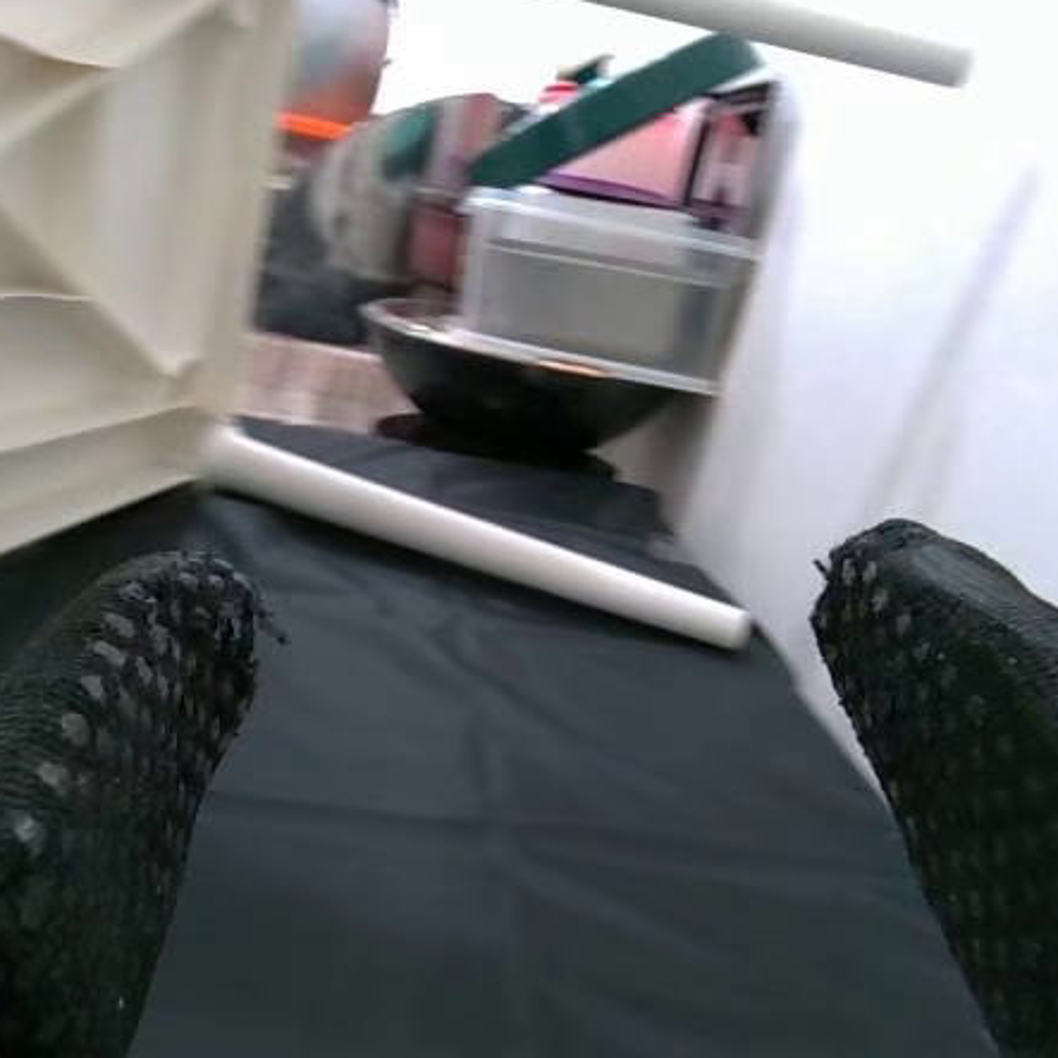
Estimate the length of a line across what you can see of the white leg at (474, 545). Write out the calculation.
Actual span ≈ 36.1 cm
Opposite edges: (205, 449), (745, 643)
Span in pixels = √((745 − 205)² + (643 − 449)²) = 574 px
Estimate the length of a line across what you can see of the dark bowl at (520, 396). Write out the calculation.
Actual span ≈ 27.7 cm
Opposite edges: (373, 340), (618, 434)
Span in pixels = √((618 − 373)² + (434 − 340)²) = 262 px
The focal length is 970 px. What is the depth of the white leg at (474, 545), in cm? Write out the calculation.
Depth = focal length × actual span ÷ span in pixels = 970 × 36.1 ÷ 574 = 61.0 cm
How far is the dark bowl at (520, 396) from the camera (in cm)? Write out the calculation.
Depth = focal length × actual span ÷ span in pixels = 970 × 27.7 ÷ 262 = 102.6 cm
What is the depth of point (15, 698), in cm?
6.7
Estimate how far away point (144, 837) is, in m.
0.073
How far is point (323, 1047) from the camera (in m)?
0.267
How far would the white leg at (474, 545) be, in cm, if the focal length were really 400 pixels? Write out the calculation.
Depth = focal length × actual span ÷ span in pixels = 400 × 36.1 ÷ 574 = 25.2 cm
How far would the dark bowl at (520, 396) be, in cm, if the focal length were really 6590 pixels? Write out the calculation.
Depth = focal length × actual span ÷ span in pixels = 6590 × 27.7 ÷ 262 = 696.7 cm
